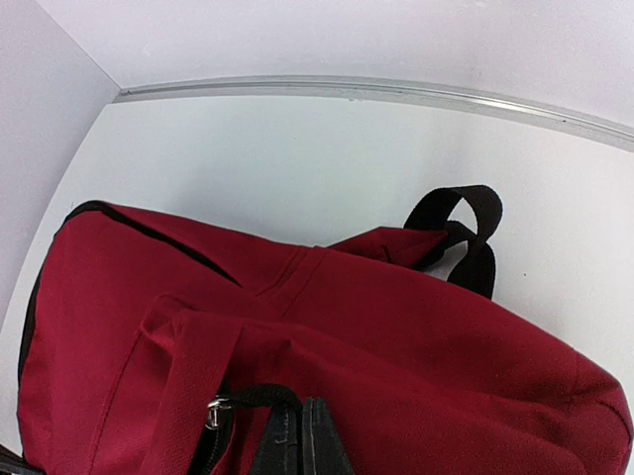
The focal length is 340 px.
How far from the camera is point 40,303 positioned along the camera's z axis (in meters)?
0.192

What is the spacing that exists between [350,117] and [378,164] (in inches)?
2.64

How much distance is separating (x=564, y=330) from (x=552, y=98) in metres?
0.230

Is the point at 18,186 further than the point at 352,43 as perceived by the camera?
Yes

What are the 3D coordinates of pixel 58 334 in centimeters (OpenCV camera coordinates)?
(-15.8, 6.1, 16.9)

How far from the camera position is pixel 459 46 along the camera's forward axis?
267 millimetres

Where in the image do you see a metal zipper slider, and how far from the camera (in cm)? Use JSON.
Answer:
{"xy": [214, 409], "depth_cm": 9.7}

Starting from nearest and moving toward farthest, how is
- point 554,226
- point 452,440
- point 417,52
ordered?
point 452,440 → point 554,226 → point 417,52

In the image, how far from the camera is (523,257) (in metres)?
0.223

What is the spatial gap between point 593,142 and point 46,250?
70.6 cm

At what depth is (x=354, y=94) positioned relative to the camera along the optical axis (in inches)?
13.53

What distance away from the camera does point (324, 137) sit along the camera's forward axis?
1.059ft

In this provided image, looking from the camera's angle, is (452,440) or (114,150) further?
(114,150)

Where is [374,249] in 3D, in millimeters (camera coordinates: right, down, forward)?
(43, 8, 223)

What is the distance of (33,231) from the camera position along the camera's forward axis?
1.523 ft

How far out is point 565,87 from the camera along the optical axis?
247mm

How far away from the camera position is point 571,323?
0.631 feet

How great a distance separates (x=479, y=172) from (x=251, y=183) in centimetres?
21.2
